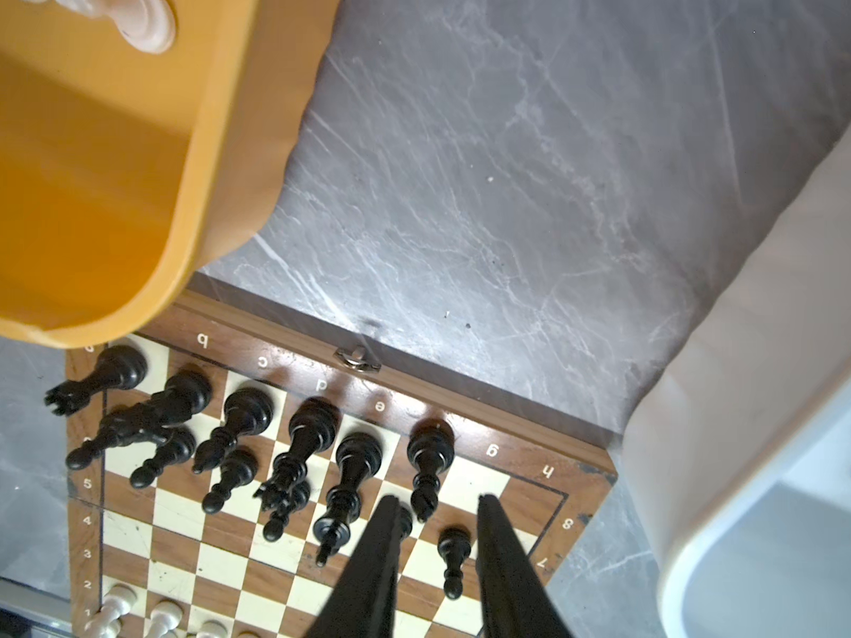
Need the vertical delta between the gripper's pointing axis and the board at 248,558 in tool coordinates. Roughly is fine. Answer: 10 centimetres down.
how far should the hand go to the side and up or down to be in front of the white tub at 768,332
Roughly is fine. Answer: 10 centimetres right; 3 centimetres up.
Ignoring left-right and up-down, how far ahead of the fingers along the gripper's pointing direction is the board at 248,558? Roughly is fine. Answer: Approximately 5 centimetres.
